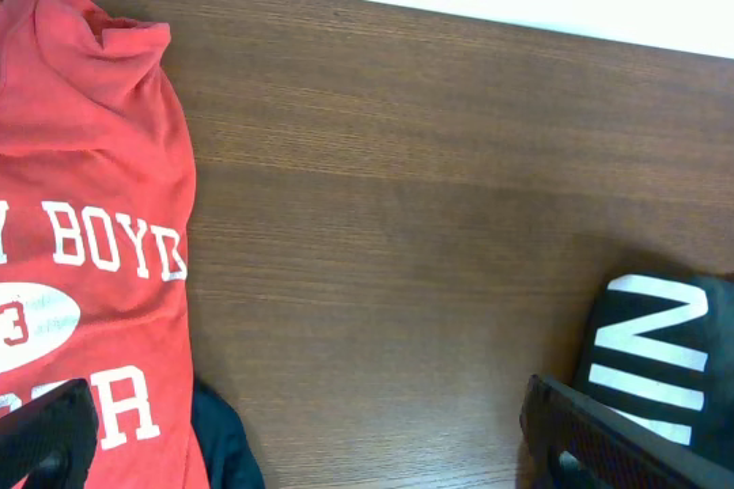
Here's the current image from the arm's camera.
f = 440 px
1. How close are the fingertips to the black garment @ <662, 360>, distance-wise?
~14.5 inches
